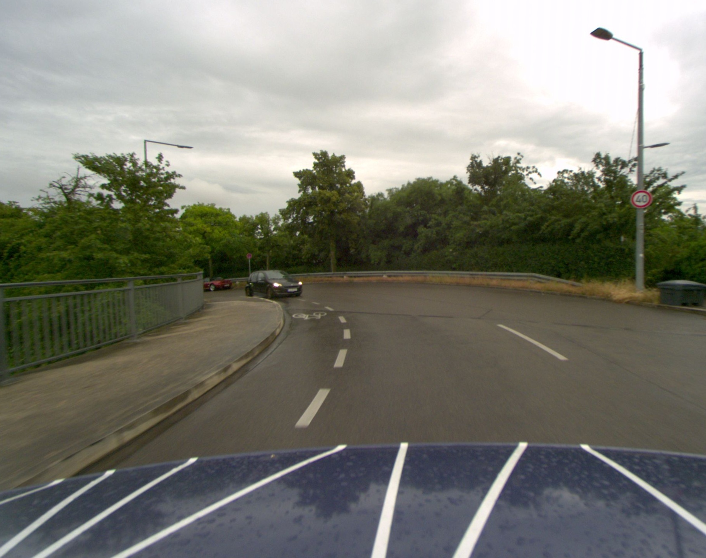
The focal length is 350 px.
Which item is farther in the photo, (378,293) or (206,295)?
(378,293)

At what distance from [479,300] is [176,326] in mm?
10107

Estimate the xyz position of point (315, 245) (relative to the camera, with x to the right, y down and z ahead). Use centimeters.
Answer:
(-297, -297, 3136)

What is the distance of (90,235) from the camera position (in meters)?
13.7

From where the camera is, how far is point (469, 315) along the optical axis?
33.5 feet

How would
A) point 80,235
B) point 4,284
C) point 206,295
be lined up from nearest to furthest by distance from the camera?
point 206,295, point 80,235, point 4,284

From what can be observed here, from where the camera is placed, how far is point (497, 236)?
20.4 m

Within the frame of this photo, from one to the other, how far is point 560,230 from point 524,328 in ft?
31.6

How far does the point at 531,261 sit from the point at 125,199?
1806cm

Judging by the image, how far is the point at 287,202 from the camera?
96.0 feet

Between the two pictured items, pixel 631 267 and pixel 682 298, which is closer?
pixel 682 298

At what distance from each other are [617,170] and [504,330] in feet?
37.8

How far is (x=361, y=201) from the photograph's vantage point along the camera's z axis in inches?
1150

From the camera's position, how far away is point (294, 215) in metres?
29.6

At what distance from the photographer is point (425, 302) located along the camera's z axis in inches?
533

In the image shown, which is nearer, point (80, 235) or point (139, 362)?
point (139, 362)

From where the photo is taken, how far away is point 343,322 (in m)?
10.2

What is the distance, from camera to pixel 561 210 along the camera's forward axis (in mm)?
16478

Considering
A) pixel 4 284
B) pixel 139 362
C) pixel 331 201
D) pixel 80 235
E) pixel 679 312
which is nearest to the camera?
pixel 139 362

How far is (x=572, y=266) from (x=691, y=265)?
4.55 meters

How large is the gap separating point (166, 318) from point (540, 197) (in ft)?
60.3

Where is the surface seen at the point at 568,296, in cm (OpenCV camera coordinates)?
(843, 70, 1261)

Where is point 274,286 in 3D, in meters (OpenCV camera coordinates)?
(-3.63, 0.36, 17.84)
